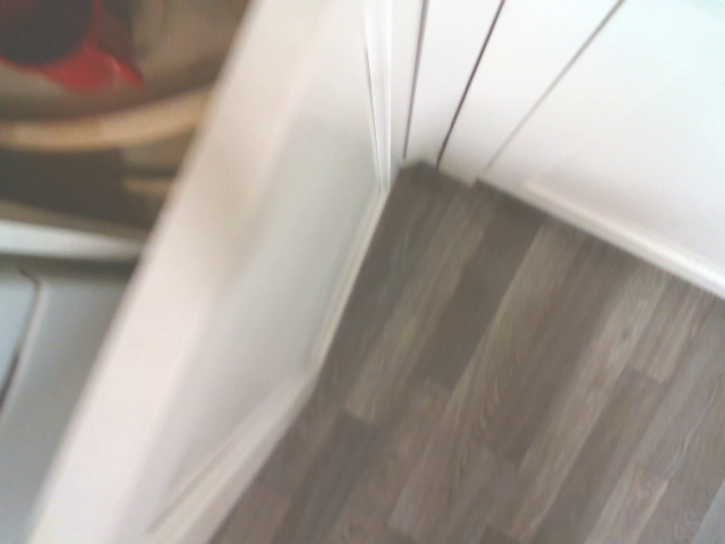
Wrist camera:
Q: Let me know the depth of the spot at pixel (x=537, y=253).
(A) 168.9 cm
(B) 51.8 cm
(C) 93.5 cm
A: C
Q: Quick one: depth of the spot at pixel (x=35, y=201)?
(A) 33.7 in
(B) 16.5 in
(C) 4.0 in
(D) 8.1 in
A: A
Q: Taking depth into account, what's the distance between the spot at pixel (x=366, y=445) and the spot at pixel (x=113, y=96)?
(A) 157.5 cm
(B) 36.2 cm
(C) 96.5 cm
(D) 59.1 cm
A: D
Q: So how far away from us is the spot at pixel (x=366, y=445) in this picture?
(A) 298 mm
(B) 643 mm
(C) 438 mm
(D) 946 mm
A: D
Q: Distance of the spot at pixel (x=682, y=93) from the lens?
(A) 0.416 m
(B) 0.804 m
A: A
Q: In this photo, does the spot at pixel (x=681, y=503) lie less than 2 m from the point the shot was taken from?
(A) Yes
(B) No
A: A
